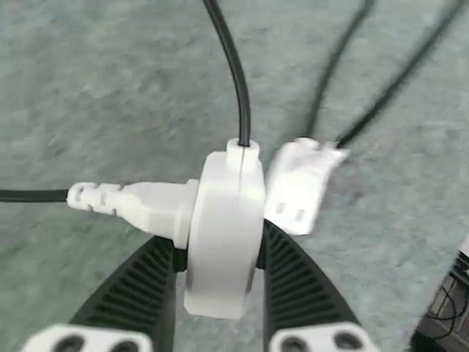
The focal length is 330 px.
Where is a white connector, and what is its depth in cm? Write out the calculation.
Location: (302, 166)
Opposite edges: (268, 168), (323, 194)
Size in pixels = sqrt((323 - 268)^2 + (194 - 168)^2) = 61 px
True size ≈ 3.5 cm
Distance = focal length * true size / size in pixels = 330 * 3.5 / 61 = 18.9 cm
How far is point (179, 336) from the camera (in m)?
0.185
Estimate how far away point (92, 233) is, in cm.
18.5
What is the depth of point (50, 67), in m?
0.195
